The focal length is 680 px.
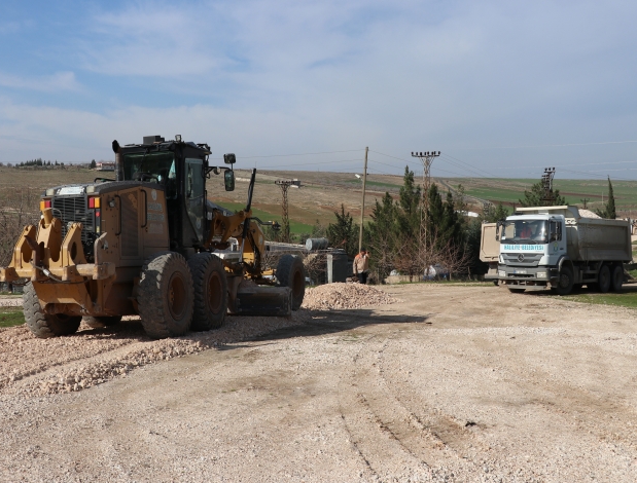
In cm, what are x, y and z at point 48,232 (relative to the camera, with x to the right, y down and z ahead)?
(-426, -14, 1069)

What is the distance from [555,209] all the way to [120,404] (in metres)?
21.4

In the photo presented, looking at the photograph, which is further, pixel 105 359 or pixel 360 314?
pixel 360 314

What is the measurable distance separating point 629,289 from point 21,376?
26.3 metres

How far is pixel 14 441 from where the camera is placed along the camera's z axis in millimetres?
6116

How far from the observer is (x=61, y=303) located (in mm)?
11196

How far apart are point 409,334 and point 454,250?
29.8 meters

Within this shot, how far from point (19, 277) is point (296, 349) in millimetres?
4528

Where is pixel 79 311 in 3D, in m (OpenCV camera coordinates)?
(-3.92, 1.16, 11.09)

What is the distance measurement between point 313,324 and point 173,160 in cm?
458

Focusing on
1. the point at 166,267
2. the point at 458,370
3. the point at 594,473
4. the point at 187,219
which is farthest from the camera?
the point at 187,219

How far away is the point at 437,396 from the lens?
307 inches

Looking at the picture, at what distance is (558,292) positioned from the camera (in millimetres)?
24361

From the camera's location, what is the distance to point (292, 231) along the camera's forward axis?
6612cm

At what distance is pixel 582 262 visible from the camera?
82.6ft

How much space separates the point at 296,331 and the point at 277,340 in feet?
4.87

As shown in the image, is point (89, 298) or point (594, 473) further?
point (89, 298)

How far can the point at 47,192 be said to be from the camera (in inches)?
455

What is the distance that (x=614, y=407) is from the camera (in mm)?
7344

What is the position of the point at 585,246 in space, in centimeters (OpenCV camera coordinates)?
(984, 17, 2505)

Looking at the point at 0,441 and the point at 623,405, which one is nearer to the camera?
the point at 0,441

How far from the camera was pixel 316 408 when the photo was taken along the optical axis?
7291mm

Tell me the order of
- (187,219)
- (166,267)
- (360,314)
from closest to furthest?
(166,267) < (187,219) < (360,314)
